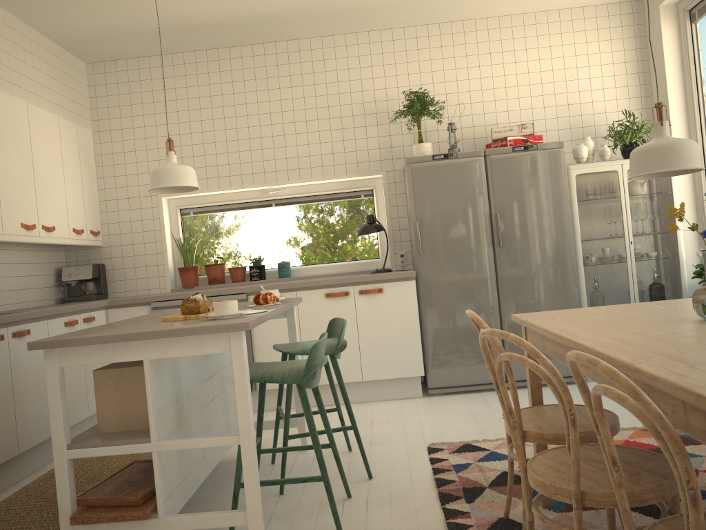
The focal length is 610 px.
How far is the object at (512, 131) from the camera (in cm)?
466.7
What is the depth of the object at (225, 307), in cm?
240.1
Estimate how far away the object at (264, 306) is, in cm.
302.5
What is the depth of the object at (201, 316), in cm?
264.5
